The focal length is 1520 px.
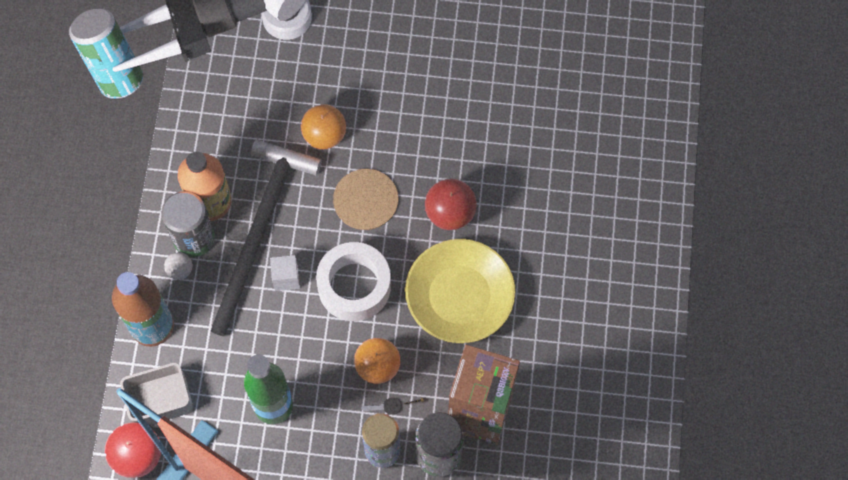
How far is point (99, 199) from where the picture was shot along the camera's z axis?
3.228 m

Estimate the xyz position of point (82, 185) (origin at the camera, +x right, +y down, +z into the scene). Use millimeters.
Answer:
(-728, -116, 3239)

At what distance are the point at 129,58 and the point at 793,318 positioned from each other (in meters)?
1.599

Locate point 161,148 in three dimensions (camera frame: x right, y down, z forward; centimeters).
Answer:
(-42.3, -14.8, 245.1)

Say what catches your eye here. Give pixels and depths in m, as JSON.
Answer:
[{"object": "coaster", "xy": [365, 199], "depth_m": 2.417}, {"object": "bottle", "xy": [142, 309], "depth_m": 2.190}]

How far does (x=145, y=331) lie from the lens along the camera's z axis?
89.01 inches

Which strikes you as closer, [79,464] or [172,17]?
[172,17]

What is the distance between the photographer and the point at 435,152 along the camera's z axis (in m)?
2.450

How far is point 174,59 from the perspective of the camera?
2506 mm

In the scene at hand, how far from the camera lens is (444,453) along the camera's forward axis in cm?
213.7

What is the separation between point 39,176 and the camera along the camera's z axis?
324.6 cm

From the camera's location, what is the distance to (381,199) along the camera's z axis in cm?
241.7

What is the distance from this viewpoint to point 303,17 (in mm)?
2494

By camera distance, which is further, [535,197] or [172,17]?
[535,197]

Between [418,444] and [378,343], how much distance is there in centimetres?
19.0

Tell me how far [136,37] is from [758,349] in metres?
1.503

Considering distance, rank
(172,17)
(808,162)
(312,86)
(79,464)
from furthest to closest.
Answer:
1. (808,162)
2. (79,464)
3. (312,86)
4. (172,17)

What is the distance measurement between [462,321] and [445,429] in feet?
0.809
